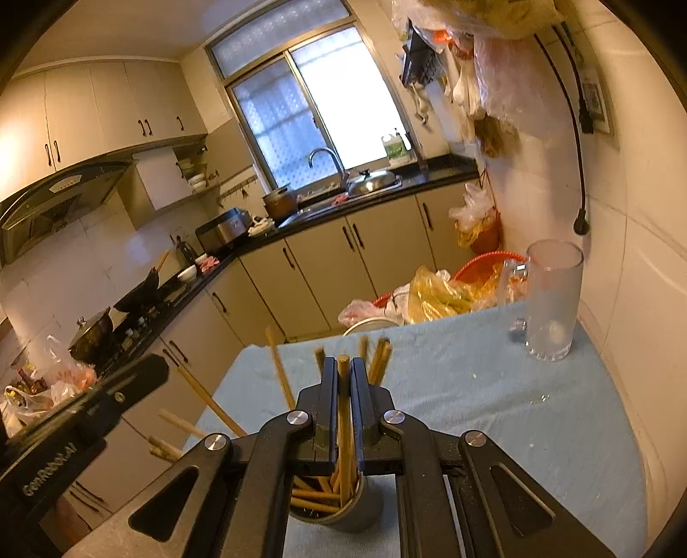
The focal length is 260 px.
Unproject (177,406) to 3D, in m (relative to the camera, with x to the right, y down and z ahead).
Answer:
(-0.705, 0.480, 0.923)

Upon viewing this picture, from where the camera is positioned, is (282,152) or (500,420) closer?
(500,420)

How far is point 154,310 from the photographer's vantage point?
1109 millimetres

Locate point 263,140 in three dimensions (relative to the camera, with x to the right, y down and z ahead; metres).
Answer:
(-0.590, -1.229, 1.751)

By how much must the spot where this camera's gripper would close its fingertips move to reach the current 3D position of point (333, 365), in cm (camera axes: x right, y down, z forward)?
(-0.3, -0.7, -2.0)

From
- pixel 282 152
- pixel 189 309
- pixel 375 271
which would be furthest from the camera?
pixel 282 152

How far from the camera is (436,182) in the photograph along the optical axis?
1.103m

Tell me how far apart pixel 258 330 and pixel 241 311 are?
0.597ft

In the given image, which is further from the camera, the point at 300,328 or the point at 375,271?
the point at 300,328

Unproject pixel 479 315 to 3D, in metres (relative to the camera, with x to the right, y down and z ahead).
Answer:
(0.245, 0.033, 0.411)

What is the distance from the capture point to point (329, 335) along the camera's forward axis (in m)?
1.760

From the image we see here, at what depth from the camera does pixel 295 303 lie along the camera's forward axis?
1.670 m

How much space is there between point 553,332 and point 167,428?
1.267m

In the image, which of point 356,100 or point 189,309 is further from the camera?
point 356,100

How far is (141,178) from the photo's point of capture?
44.19 inches

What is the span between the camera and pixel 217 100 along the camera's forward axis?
1.459 metres

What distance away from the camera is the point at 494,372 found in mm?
308

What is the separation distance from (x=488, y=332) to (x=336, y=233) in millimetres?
1078

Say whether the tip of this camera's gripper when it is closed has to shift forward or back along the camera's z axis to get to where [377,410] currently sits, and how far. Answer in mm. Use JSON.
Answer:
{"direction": "back", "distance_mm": 45}

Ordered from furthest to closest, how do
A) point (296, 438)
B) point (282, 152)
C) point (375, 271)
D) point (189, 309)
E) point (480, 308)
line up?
1. point (282, 152)
2. point (375, 271)
3. point (189, 309)
4. point (480, 308)
5. point (296, 438)

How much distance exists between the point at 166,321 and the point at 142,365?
43.57 inches

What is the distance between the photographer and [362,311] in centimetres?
85.5

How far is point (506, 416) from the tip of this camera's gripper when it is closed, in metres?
0.259

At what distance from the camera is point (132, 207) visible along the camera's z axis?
4.075 ft

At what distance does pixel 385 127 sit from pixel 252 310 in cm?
151.8

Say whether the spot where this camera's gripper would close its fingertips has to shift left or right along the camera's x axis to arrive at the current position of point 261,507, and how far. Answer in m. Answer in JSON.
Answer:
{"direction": "left", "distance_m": 0.018}

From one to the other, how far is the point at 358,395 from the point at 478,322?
0.387m
